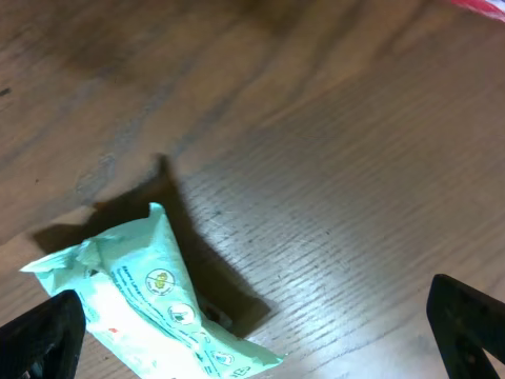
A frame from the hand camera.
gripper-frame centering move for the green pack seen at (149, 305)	4.5 cm left, then 4.3 cm down
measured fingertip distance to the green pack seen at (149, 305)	7.8 cm
